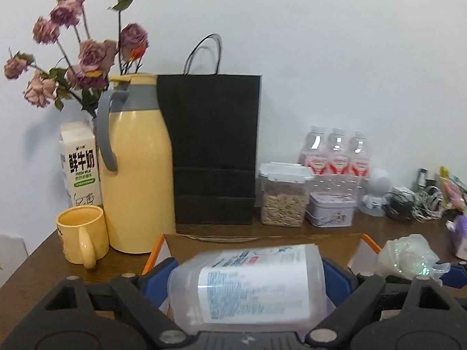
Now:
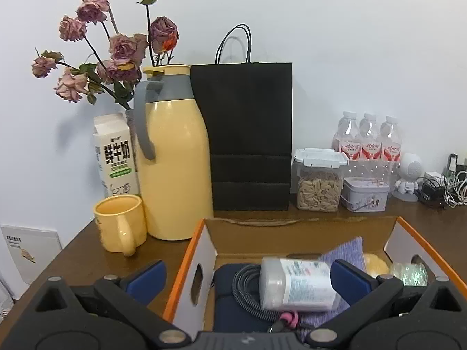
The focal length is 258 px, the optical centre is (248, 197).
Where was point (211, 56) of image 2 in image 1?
[181, 65]
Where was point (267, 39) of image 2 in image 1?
[238, 51]
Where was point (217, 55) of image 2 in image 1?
[186, 65]
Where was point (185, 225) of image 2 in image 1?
[147, 238]
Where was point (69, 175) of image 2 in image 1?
[36, 182]
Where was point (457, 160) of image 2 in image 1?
[427, 175]
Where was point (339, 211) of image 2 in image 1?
[304, 226]
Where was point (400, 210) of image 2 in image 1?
[367, 225]
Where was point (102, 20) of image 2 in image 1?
[75, 23]
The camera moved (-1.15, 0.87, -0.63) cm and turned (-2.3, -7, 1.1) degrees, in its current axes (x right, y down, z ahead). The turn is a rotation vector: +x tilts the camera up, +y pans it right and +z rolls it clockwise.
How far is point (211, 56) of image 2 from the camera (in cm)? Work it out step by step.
Match in image 1: (181, 65)
Lens distortion: too large to triangulate
Depth ≈ 56.8 cm
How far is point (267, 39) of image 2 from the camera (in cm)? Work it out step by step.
Match in image 1: (238, 51)
Lens distortion: too large to triangulate
Depth ≈ 55.1 cm
